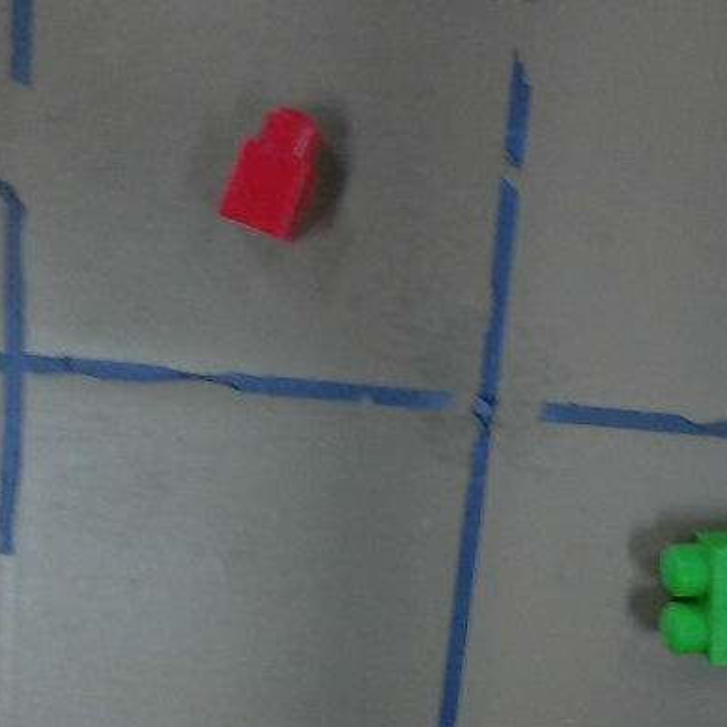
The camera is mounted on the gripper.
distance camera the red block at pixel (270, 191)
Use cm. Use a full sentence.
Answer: In this image, the depth of the red block at pixel (270, 191) is roughly 39.5 centimetres.
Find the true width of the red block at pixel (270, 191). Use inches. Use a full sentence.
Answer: Measured across, the red block at pixel (270, 191) comes to 1.4 inches.
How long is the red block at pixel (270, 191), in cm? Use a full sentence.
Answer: End to end, the red block at pixel (270, 191) spans about 5.7 centimetres.
